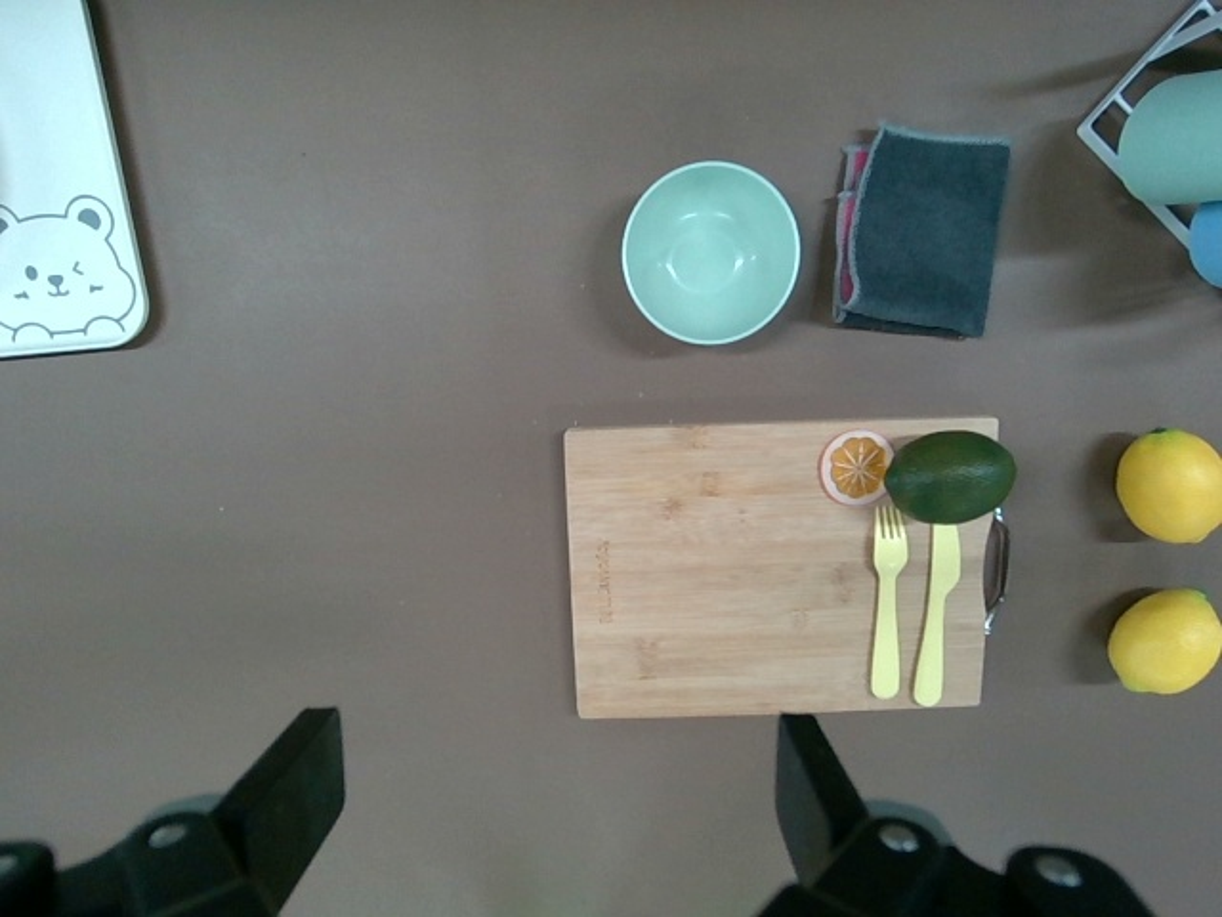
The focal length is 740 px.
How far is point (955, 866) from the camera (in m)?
0.102
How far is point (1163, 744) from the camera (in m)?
0.615
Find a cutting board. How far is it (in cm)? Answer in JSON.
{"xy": [722, 581], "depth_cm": 58.2}
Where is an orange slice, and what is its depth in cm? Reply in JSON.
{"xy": [854, 459], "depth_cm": 55.8}
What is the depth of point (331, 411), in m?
0.576
